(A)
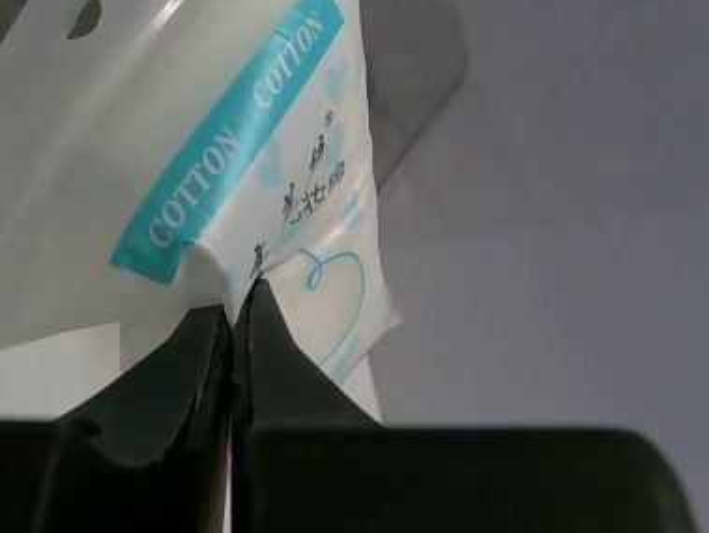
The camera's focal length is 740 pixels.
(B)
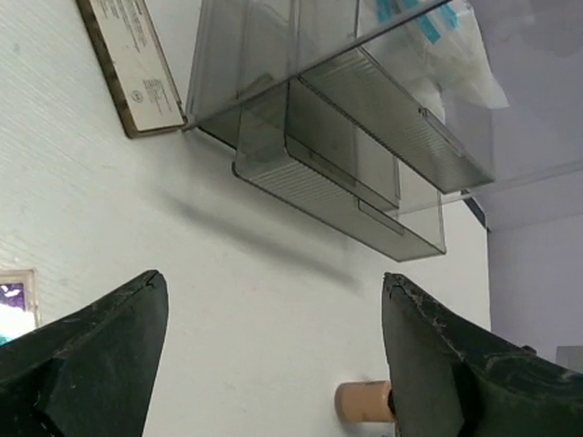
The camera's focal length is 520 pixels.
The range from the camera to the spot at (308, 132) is 426 millimeters.
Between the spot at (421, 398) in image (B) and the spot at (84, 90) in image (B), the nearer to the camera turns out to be the spot at (421, 398) in image (B).
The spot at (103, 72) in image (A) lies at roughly 111 millimeters from the camera.
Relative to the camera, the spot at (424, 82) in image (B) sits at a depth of 389 millimeters.
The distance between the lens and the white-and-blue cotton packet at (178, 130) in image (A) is 119 millimeters.
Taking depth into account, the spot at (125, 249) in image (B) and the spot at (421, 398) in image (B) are 276 millimeters apart.
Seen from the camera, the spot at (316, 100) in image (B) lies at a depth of 394 millimeters.
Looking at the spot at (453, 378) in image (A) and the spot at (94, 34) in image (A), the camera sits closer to the spot at (94, 34) in image (A).
